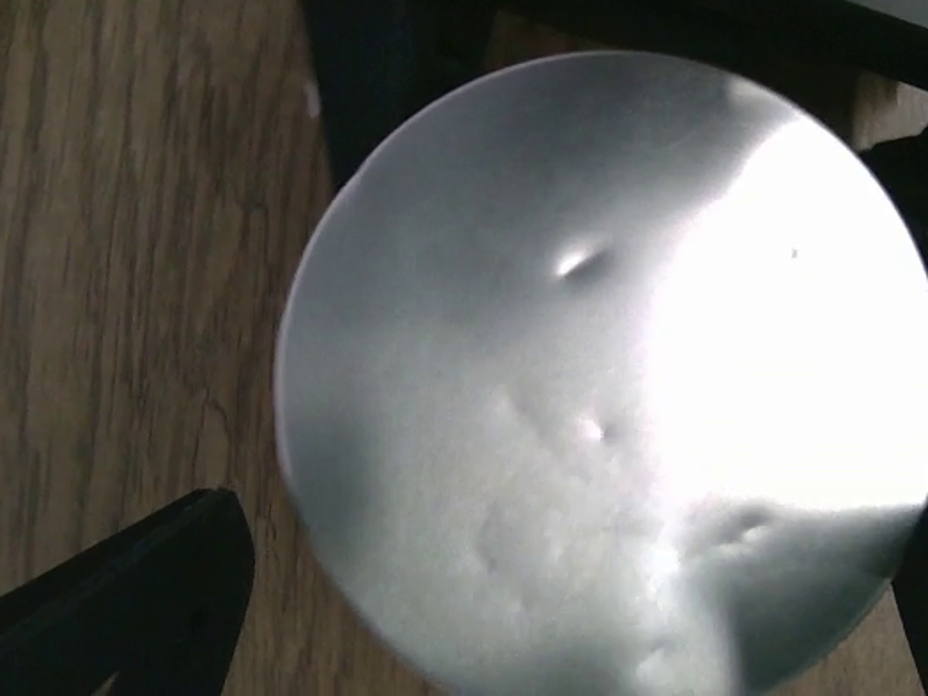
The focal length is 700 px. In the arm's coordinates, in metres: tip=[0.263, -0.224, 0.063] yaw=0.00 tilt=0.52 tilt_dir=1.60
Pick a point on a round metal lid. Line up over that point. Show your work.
Round metal lid: pixel (611, 367)
Going straight down, the gripper lands at: (569, 529)
Offset right in the picture ≈ 0.005 m
Offset up in the picture ≈ 0.022 m
Picture right, in the arm's axes = (cos(yaw), sin(yaw)) = (cos(0.00), sin(0.00)) = (1.000, 0.000)
Picture up, in the arm's axes = (-sin(yaw), cos(yaw)) = (0.000, 1.000)
Move = offset right * picture right + offset up * picture up = 0.005 * (1.000, 0.000) + 0.022 * (0.000, 1.000) = (0.005, 0.022) m
New position = tip + move = (0.263, -0.224) + (0.005, 0.022) = (0.268, -0.202) m
Length of the move = sqrt(0.005^2 + 0.022^2) = 0.023 m
Lined up to begin with (within 0.02 m)? 0.023 >= 0.02, so no
